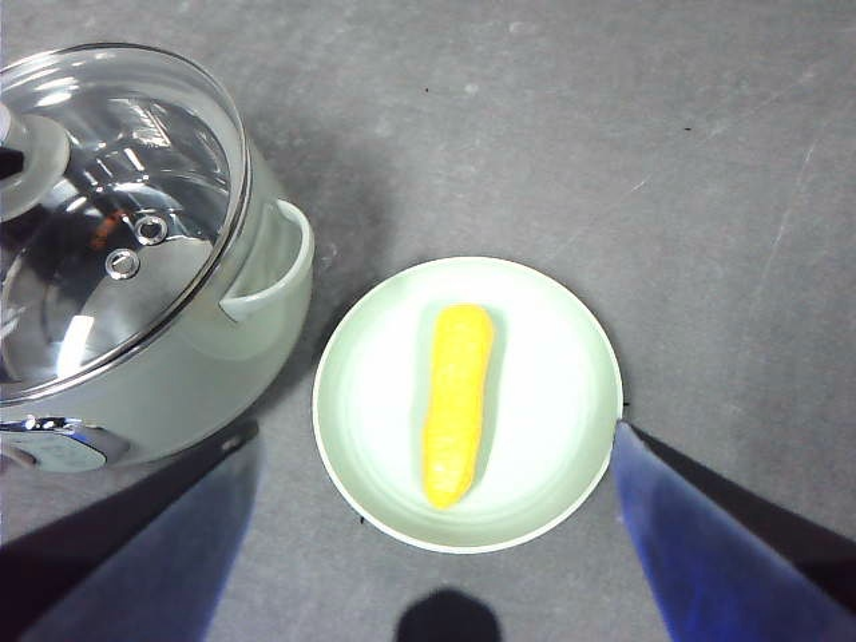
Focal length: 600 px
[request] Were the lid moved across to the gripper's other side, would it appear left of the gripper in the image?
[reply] No.
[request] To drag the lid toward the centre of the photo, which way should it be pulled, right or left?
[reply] Right.
